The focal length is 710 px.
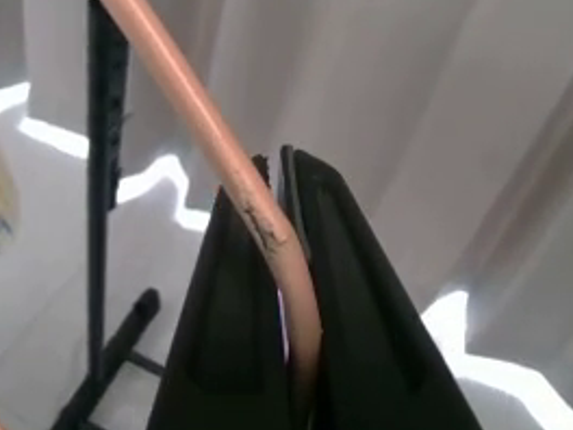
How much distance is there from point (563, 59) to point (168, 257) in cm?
74.0

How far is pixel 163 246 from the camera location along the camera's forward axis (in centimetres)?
131.4

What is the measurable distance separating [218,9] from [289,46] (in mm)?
139

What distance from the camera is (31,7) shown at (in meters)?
1.260

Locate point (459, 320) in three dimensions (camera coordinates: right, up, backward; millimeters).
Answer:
(316, -192, -1346)

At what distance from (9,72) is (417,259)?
2.915ft

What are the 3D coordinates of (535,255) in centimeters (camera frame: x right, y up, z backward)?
(39.8, -6.3, -118.1)

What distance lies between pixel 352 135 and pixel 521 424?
0.575 meters

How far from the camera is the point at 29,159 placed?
1.326 metres

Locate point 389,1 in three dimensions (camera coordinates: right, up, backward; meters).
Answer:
(0.141, 0.299, -0.986)

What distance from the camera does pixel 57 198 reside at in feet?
4.242

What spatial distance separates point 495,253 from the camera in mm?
1231

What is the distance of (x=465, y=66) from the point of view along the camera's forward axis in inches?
39.75

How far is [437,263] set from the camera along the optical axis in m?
1.287

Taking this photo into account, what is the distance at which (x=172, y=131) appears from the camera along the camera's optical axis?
1.341m

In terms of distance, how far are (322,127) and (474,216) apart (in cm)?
28.7

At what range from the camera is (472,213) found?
3.868ft

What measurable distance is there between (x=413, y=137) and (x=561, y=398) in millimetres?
561
